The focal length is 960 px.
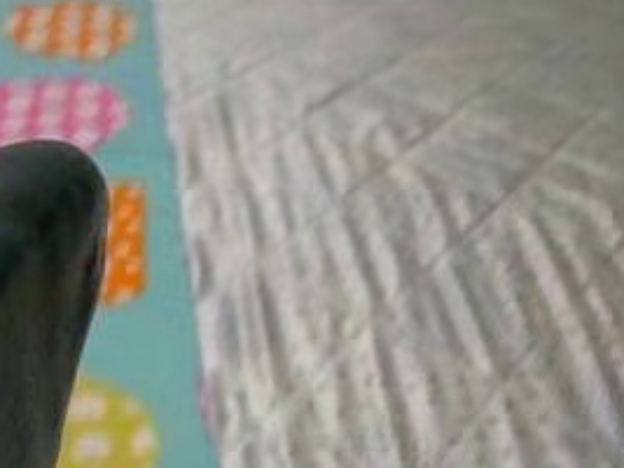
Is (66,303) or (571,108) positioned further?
(571,108)

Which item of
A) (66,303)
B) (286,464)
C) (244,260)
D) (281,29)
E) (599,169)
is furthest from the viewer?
(281,29)

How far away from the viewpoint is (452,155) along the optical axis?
0.824m

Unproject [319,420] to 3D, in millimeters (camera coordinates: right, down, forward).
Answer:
(5, 109, 578)

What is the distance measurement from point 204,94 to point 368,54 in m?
0.191

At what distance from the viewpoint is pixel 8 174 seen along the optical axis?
0.294 ft

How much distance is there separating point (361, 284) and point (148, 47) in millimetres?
376

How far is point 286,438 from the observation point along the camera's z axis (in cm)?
56.4

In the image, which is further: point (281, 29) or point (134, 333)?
point (281, 29)

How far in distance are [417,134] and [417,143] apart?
0.047ft

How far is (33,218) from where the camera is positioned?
84 millimetres

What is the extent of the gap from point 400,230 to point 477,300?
3.49 inches

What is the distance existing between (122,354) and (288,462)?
128 millimetres

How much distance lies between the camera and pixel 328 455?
1.832 feet

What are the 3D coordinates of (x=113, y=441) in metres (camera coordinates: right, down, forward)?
(-0.111, 0.115, 0.549)

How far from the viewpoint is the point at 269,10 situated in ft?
3.341

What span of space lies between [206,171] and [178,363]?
210mm

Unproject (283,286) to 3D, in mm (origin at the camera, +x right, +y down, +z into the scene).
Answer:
(-18, 35, 667)

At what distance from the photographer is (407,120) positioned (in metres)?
0.863

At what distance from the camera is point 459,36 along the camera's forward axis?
1019 mm

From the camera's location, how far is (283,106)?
858mm

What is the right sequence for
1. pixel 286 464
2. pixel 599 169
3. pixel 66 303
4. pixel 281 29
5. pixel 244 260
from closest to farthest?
1. pixel 66 303
2. pixel 286 464
3. pixel 244 260
4. pixel 599 169
5. pixel 281 29

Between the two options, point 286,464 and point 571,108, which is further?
point 571,108
